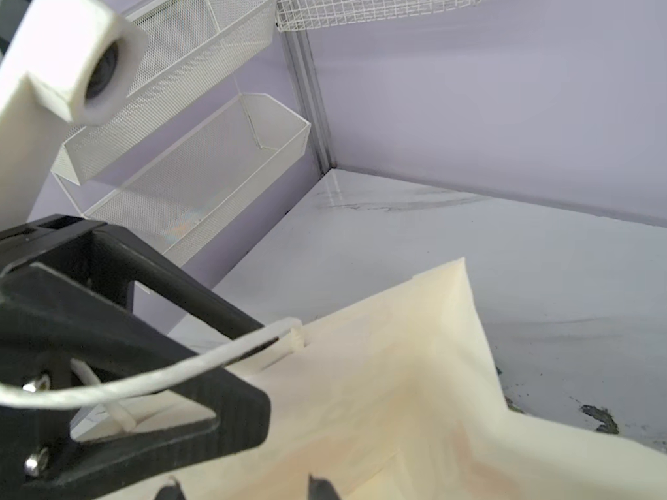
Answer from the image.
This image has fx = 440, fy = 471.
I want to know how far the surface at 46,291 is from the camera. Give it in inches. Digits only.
4.0
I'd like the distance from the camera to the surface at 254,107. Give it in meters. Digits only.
0.703
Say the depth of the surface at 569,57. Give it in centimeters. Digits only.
59.8
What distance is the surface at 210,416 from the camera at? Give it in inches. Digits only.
4.9
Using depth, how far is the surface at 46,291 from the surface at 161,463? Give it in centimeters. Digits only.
5.5
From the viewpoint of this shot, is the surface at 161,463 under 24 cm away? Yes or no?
yes
